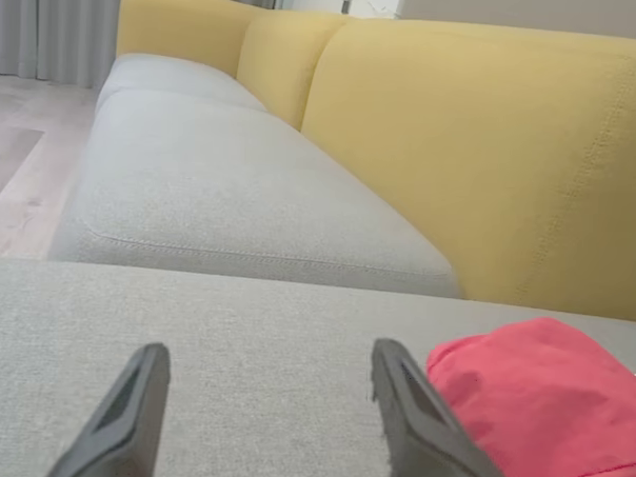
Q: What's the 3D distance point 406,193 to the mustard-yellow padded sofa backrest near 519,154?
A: 11.1 in
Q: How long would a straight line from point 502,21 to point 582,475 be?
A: 53.2 in
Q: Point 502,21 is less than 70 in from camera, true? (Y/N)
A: Y
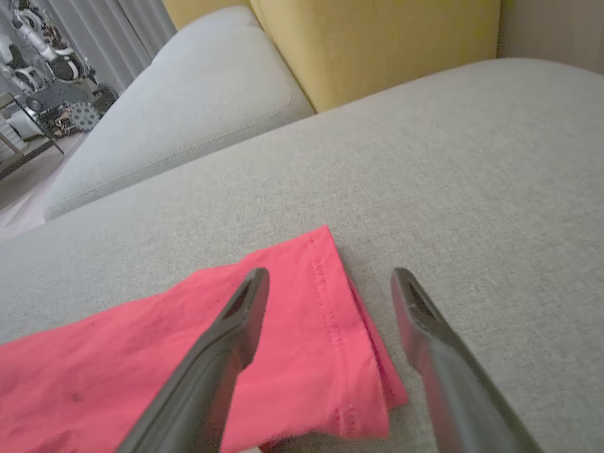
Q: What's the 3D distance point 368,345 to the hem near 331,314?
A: 1.0 in
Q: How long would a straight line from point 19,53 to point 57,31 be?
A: 30.1 in
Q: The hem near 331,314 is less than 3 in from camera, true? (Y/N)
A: N
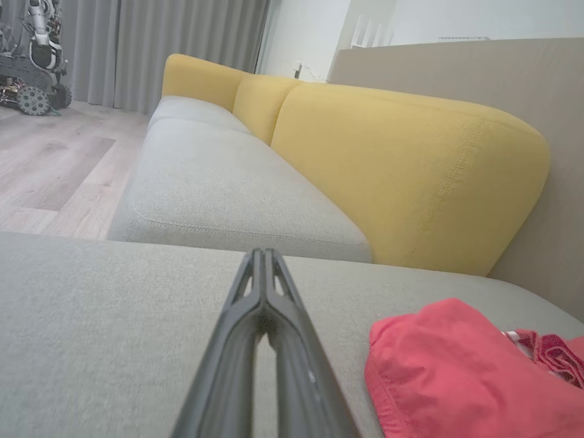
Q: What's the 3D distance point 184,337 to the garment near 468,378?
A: 8.6 in
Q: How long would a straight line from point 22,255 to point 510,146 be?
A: 32.7 in
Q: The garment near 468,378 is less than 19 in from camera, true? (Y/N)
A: Y
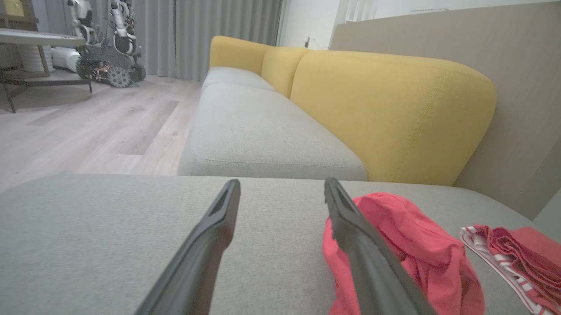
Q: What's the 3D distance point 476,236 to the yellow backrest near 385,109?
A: 18.7 in
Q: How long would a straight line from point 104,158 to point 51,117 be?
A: 28.1 in
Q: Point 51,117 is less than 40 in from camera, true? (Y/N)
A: N
